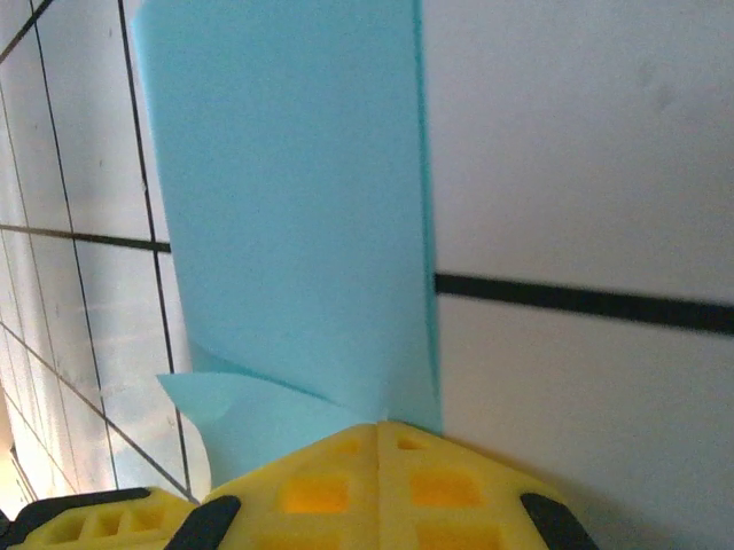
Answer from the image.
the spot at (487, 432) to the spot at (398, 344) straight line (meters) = 0.022
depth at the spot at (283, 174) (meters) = 0.102
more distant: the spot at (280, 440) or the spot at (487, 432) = spot at (280, 440)
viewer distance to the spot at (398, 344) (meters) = 0.087
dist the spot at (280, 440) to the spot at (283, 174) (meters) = 0.071
